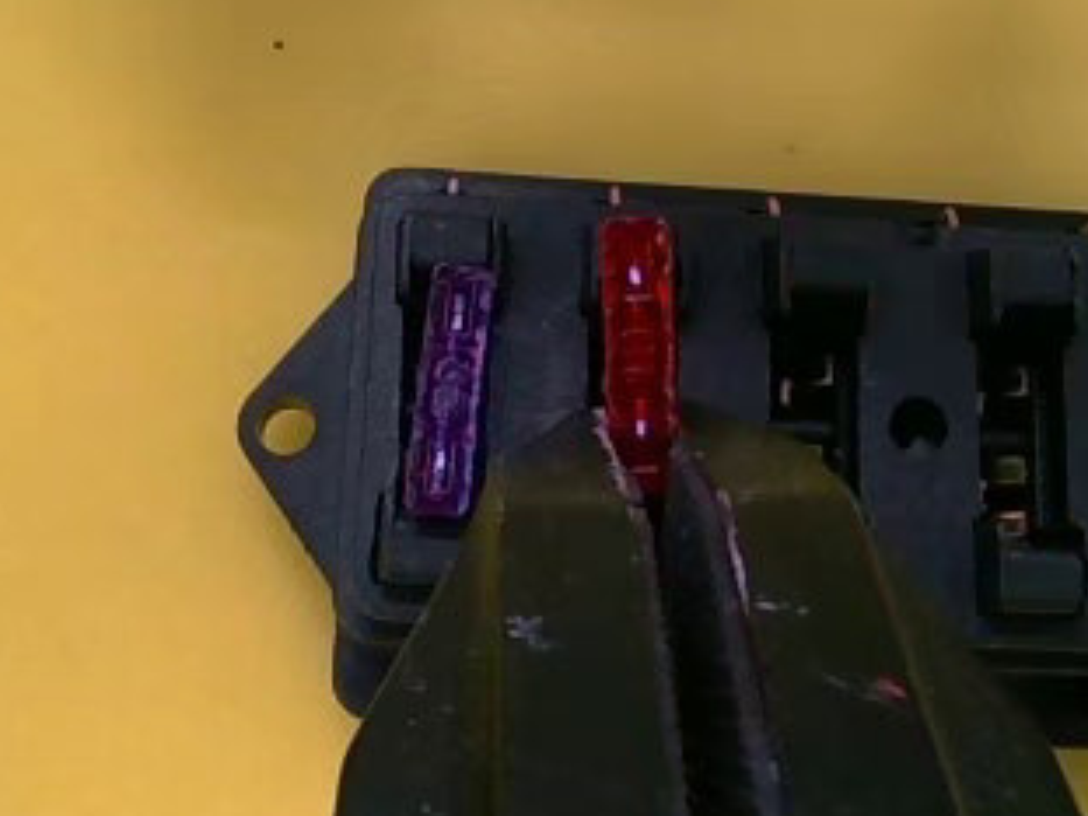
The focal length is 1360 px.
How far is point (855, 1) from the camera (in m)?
0.141
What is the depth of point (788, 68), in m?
0.138
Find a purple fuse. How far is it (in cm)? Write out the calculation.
Position in the image: (449, 390)
Opposite edges: (433, 519), (467, 269)
Size in pixels = √((467 − 433)² + (519 − 269)²) = 252 px
Real size ≈ 2.0 cm
Depth = focal length × real size / size in pixels = 1360 × 2.0 / 252 = 10.8 cm
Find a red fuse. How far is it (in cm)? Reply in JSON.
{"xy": [638, 330], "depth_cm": 10.4}
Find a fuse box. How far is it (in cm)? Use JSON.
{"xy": [897, 464], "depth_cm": 10.9}
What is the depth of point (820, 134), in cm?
13.6
